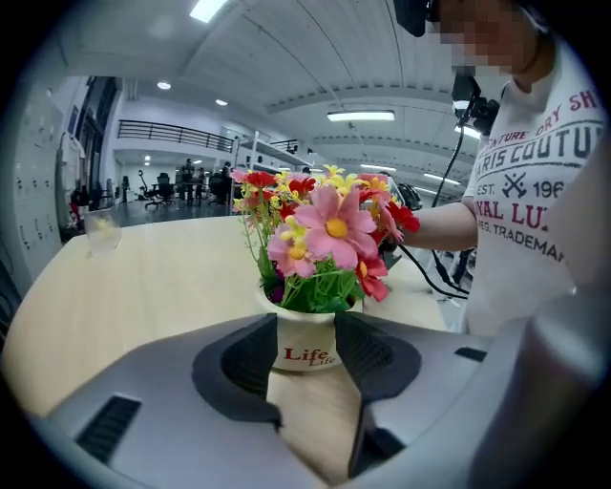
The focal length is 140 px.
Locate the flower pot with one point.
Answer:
(307, 356)

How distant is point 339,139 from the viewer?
12.277 ft

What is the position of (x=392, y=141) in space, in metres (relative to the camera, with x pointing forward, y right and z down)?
(3.065, 2.345, -2.748)

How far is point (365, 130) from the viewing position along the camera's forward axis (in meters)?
2.99

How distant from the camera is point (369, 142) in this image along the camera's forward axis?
11.055ft

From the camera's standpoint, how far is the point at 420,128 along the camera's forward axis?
210.9cm

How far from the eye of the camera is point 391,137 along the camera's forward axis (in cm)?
291.9

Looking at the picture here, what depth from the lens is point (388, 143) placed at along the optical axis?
3.15 metres

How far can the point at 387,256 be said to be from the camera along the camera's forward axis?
0.25m

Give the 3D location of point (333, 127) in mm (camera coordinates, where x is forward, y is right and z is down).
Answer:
(3164, 732, -3062)

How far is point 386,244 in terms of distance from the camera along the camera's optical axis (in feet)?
0.77

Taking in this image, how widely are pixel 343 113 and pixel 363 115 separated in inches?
14.03
